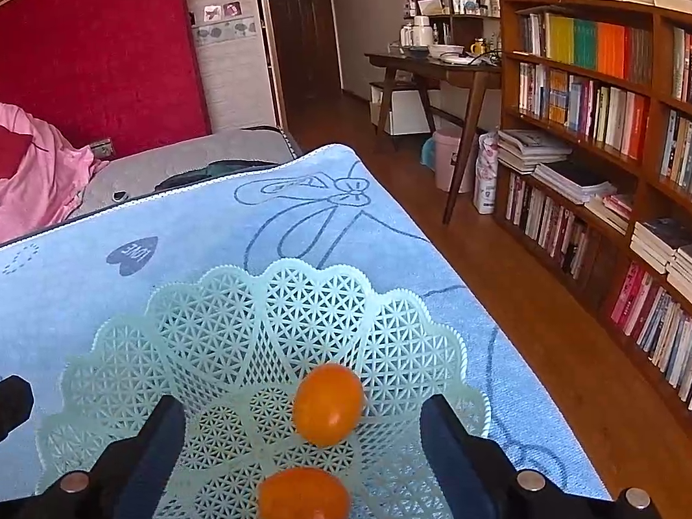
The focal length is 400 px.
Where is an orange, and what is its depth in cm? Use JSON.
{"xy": [330, 396], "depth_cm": 19.3}
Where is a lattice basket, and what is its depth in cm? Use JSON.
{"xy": [229, 344], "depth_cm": 25.8}
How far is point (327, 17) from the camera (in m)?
4.404
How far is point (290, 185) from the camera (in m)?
0.470
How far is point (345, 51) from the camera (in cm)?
430.6
